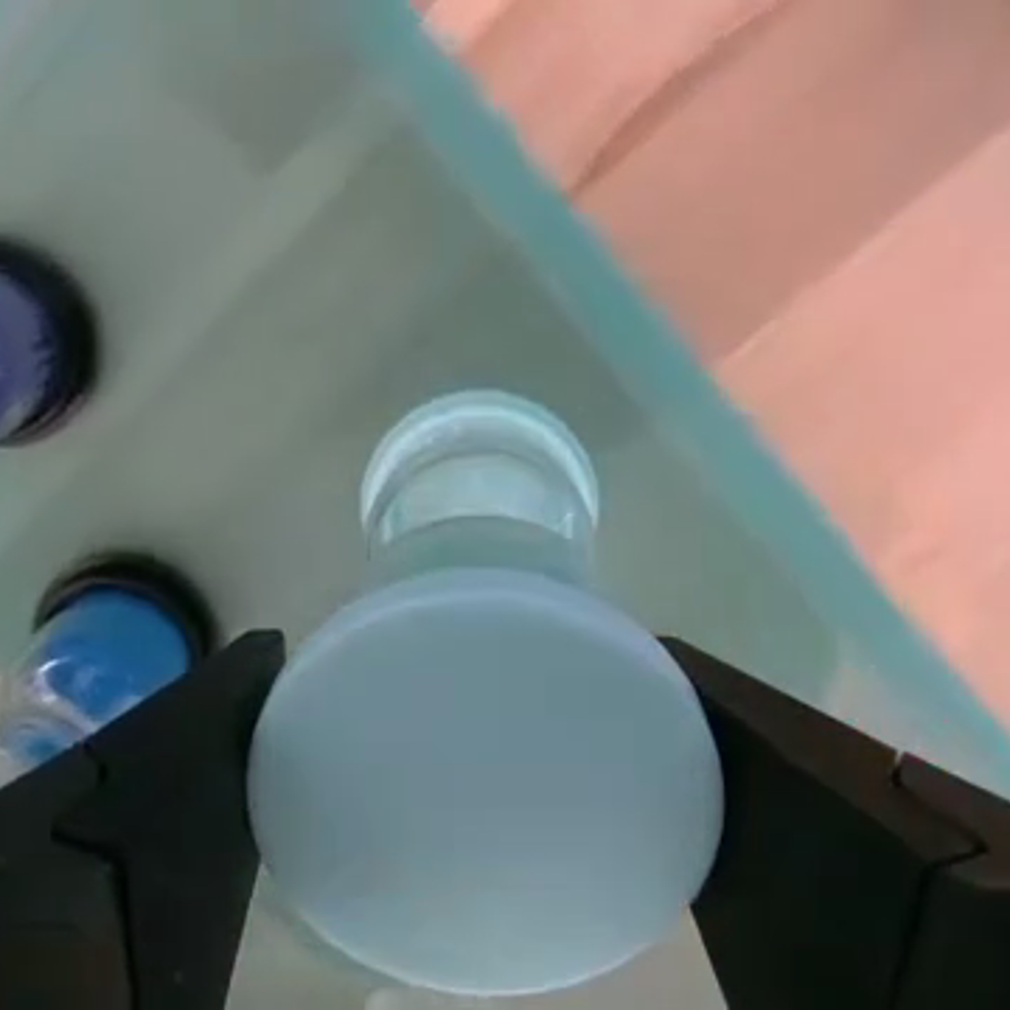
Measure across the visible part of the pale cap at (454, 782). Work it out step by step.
Physical span ≈ 4.1 cm
Edge pixels: (251, 782), (719, 782)
Span in the image = 719 - 251 = 468 px
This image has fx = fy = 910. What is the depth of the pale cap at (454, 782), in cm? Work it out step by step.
Distance = focal length · physical span / span in the image = 910 · 4.1 / 468 = 8.0 cm
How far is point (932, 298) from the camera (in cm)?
18.9
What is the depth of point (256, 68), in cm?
18.4
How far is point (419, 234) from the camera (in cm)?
19.3
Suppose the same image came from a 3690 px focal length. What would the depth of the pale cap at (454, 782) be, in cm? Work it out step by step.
Distance = focal length · physical span / span in the image = 3690 · 4.1 / 468 = 32.3 cm
